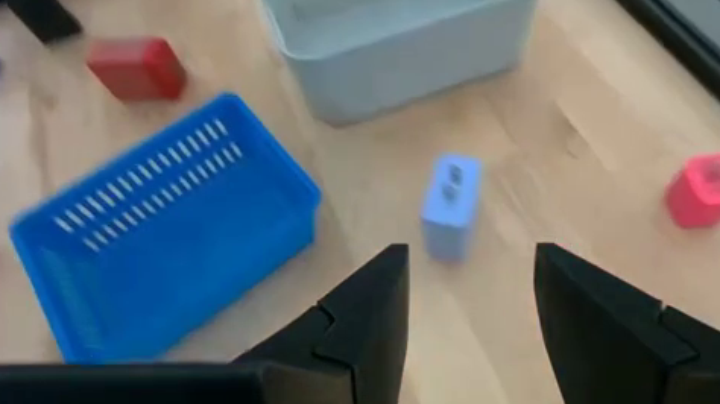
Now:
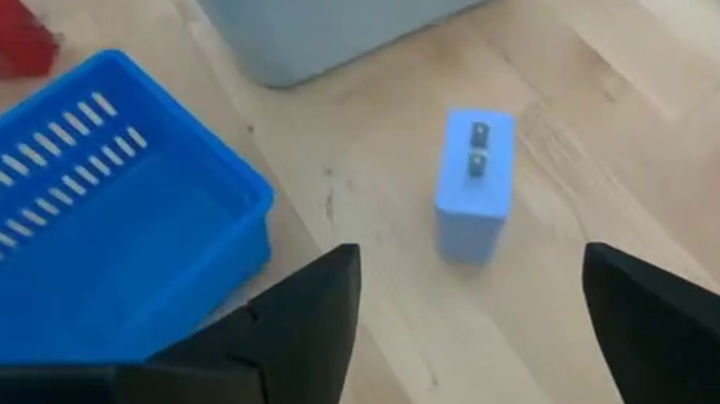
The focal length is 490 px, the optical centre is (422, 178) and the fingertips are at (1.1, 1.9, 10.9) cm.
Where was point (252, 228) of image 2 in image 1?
[304, 220]
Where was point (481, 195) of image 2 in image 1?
[452, 211]
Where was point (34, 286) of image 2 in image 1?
[155, 245]
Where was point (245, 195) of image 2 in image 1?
[304, 197]
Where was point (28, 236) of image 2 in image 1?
[153, 212]
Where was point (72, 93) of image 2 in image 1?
[202, 118]
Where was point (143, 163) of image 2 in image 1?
[238, 167]
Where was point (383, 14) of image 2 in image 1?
[414, 82]
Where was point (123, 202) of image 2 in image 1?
[222, 193]
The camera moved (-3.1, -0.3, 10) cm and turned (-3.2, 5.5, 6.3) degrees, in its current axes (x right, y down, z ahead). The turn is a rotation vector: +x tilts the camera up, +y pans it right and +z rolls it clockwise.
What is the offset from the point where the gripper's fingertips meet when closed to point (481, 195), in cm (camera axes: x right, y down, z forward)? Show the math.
Match in image 1: (452, 211)
Lens distortion: small
Corrected for the turn = (452, 211) rotated by (3.2, -5.5, -6.3) degrees = (407, 183)
Disparity in x = 407 - 481 = -74 px
Pixels from centre = 407 - 422 = -15 px
Depth = (focal length * move right - pixels from centre * move ahead) / disparity = (490 * (-3.1) - (-15) * 10) / (-74) = (-1519 - (-150)) / (-74) = -1369 / (-74) = 18.5 cm
Right of the camera = (x - centre x) * depth / focal length = (481 - 422) * 18.5 / 490 = 2.2 cm
Down from the camera = (y - centre y) * depth / focal length = (195 - 178) * 18.5 / 490 = 0.6 cm
Offset = (right, down, depth) - fingertips = (2.2, 0.6, 18.5) - (1.1, 1.9, 10.9) = (1.1, -1.3, 7.6) cm
Between the fingers? no
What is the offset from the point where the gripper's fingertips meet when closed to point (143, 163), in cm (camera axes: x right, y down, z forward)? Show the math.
Match in image 1: (238, 167)
Lens distortion: small
Corrected for the turn = (238, 167) rotated by (3.2, -5.5, -6.3) degrees = (180, 162)
Disparity in x = 180 - 143 = 37 px
Pixels from centre = 180 - 422 = -242 px
Depth = (focal length * move right - pixels from centre * move ahead) / disparity = (490 * (-3.1) - (-242) * 10) / 37 = (-1519 - (-2420)) / 37 = 901 / 37 = 24.4 cm
Right of the camera ≈ -14.1 cm
Down from the camera ≈ -0.8 cm
Offset = (right, down, depth) - fingertips = (-14.1, -0.8, 24.4) - (1.1, 1.9, 10.9) = (-15.2, -2.7, 13.5) cm
Between the fingers? no
